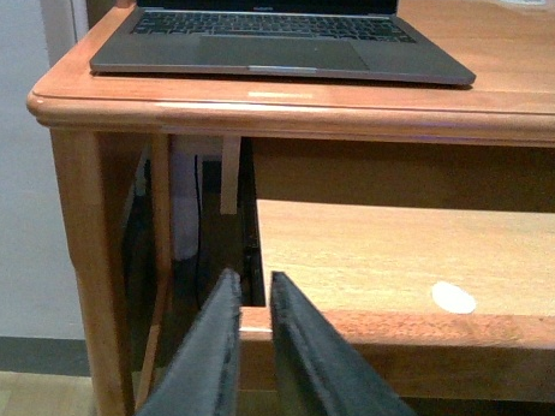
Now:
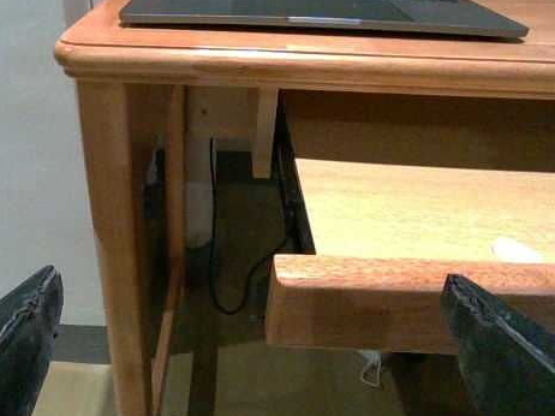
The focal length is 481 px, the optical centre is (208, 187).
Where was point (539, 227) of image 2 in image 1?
[479, 270]
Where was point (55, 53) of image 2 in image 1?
[28, 104]
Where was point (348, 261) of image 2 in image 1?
hidden
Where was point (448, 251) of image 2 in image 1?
[389, 298]
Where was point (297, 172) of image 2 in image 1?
[257, 215]
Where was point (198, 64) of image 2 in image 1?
[161, 115]
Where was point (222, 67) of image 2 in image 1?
[185, 119]
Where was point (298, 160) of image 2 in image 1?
[260, 202]
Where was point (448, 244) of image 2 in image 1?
[391, 290]
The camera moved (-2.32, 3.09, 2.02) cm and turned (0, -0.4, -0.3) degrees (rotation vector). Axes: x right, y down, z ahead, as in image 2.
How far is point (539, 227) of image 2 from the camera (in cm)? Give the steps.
In image 1: (479, 270)
Lens distortion: small
Corrected for the turn = (479, 270) rotated by (0, 0.4, 0.3) degrees = (483, 272)
Disparity in x = 483 - 539 = -56 px
Pixels from centre = 483 - 208 = 275 px
Depth = (focal length * move right - pixels from centre * move ahead) / disparity = (481 * (-2.32) - 275 * 2.02) / (-56) = (-1115.92 - 555.5) / (-56) = -1671.42 / (-56) = 29.8 cm
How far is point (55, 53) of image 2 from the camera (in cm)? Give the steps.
In image 1: (28, 104)
Lens distortion: small
Corrected for the turn = (28, 104) rotated by (0, 0.4, 0.3) degrees = (32, 103)
Disparity in y = 103 - 53 = 50 px
Pixels from centre = 103 - 187 = -84 px
Depth = (focal length * move down - pixels from centre * move ahead) / disparity = (481 * 3.09 - (-84) * 2.02) / 50 = (1486.29 - (-169.68)) / 50 = 1655.97 / 50 = 33.1 cm
